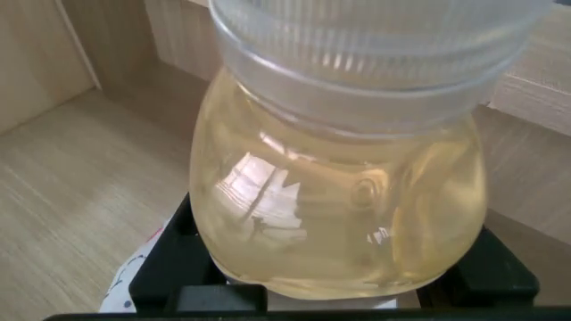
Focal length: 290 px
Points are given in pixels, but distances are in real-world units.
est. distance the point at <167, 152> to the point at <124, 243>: 0.165 m
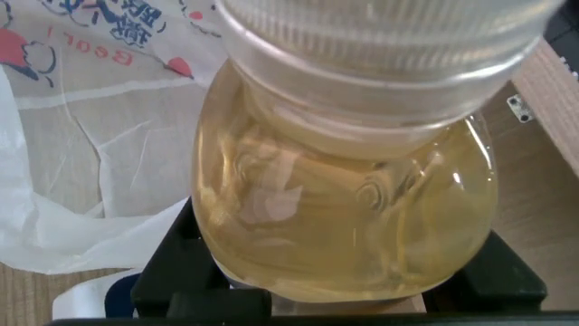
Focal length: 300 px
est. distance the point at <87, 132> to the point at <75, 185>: 0.048 m
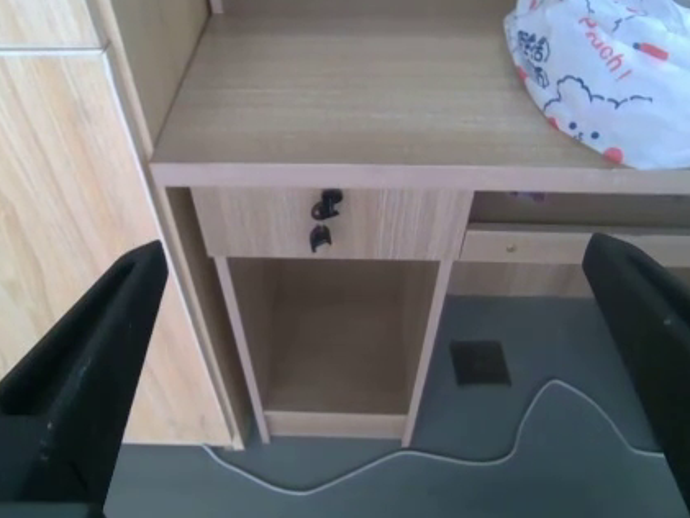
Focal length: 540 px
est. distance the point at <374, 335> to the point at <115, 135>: 0.705 m
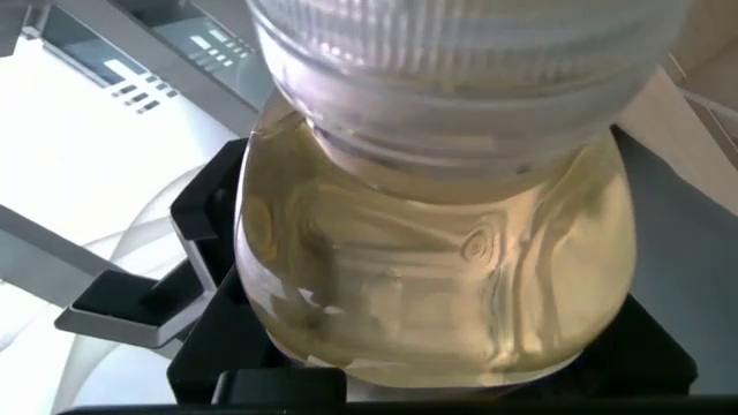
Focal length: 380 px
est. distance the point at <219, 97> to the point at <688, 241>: 1.697 m
